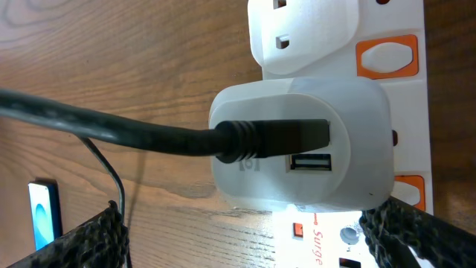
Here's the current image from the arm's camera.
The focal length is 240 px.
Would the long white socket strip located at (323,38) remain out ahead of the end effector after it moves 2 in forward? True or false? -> False.
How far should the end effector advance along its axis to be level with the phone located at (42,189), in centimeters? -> 18.2
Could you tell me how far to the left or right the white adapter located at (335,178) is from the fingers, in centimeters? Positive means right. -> +3.0
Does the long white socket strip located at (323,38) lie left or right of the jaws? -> right
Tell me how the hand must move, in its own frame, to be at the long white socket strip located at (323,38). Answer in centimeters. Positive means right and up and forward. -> +3.6, +6.5, +3.4
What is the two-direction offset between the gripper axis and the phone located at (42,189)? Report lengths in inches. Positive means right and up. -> -10.1, -5.0
